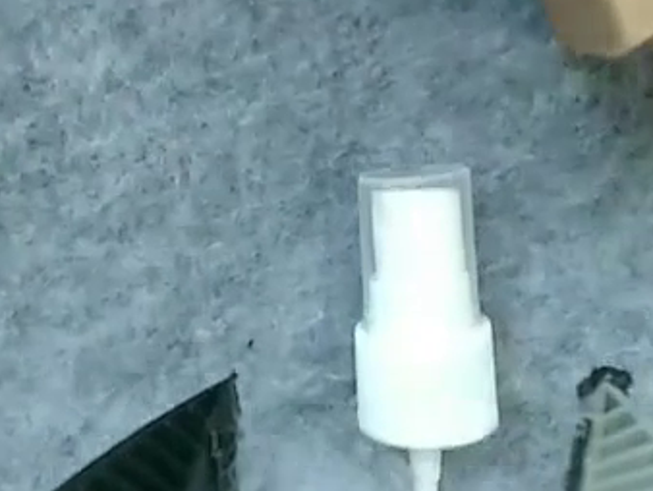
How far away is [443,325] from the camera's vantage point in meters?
0.133

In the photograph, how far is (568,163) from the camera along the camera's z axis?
144 mm

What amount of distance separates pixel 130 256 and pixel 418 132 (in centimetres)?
5.4

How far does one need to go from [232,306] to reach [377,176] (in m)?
0.035

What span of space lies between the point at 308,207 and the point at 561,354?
0.050m

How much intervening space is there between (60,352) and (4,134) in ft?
0.134

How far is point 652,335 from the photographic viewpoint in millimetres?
150

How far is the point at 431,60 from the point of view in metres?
0.142

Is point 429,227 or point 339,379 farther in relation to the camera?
point 339,379

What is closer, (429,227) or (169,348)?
(429,227)

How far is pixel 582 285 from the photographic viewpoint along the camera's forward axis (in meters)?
0.149

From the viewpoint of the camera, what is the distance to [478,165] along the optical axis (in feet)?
0.477

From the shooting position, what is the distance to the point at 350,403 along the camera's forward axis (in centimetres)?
15.6

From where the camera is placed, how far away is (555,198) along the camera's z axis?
146 mm

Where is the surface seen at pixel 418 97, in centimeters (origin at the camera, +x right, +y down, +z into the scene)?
(1.5, -2.4, 14.3)

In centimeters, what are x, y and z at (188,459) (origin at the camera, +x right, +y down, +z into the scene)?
(-1.9, 2.9, 11.6)

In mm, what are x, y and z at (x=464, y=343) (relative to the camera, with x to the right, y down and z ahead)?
(21, 15, 133)

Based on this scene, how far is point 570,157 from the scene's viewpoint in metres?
0.144

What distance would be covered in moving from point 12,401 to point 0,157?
0.046 meters

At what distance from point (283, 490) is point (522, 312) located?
0.055m
